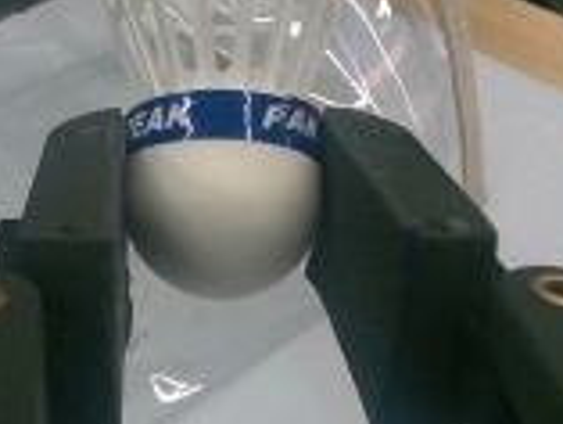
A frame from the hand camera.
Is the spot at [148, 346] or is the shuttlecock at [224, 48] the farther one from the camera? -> the spot at [148, 346]
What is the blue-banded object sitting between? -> It is between the two dark jaws of the gripper.
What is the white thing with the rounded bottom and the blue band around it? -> It is a shuttlecock.
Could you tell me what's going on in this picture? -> A dark gripper with two jaws is holding a shuttlecock, with its rounded base toward the camera. Behind it are shiny clear plastic, a pale surface and a patch of tan in the upper corner.
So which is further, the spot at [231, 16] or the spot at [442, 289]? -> the spot at [231, 16]
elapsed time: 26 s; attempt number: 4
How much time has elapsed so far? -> 26 seconds
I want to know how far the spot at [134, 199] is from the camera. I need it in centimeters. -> 10.1 centimetres
